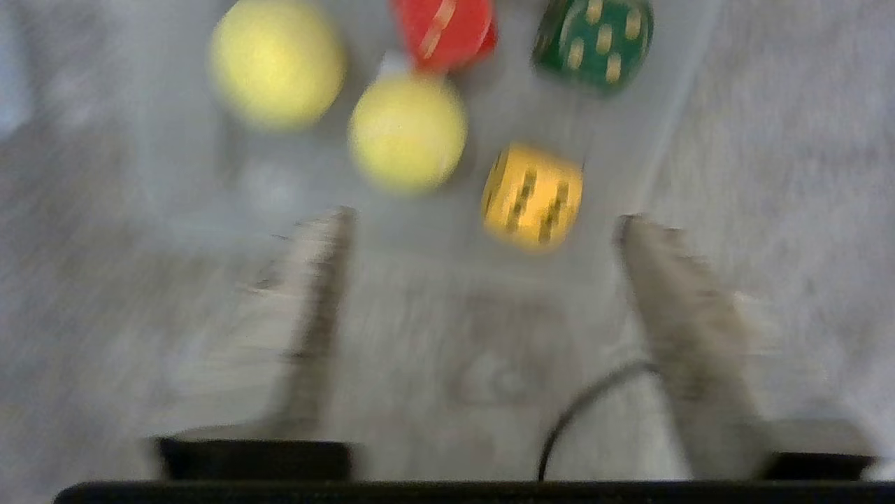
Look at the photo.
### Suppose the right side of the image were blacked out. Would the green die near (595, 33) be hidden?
yes

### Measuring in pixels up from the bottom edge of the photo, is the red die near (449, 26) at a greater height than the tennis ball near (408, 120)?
yes

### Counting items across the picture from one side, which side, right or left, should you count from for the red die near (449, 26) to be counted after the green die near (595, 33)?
right

